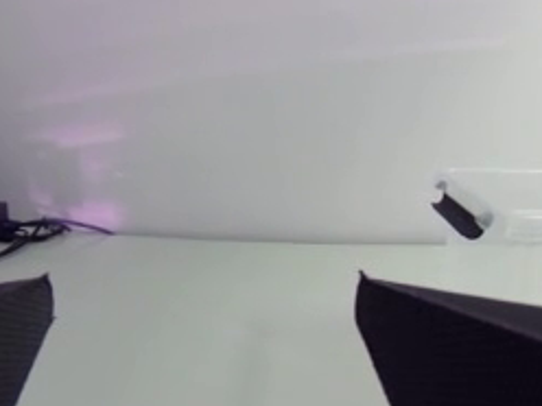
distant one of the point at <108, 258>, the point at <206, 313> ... the point at <108, 258>
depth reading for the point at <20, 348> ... 89 mm
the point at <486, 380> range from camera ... 70 mm
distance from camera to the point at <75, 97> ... 787 mm
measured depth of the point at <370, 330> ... 110 mm
